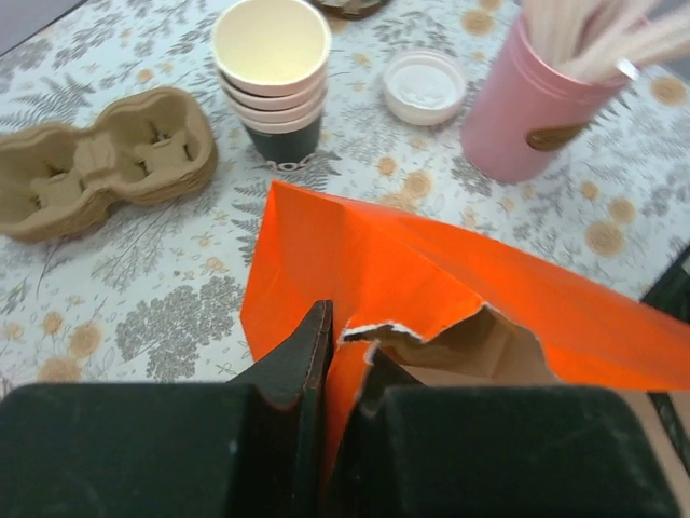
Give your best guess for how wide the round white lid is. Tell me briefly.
The real-world width of the round white lid is close to 9.2 centimetres.
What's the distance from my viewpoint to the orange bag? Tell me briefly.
From the lens, the orange bag is about 9.7 centimetres away.
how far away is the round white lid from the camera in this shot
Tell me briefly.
Along the camera's viewing axis, the round white lid is 46.9 centimetres out.
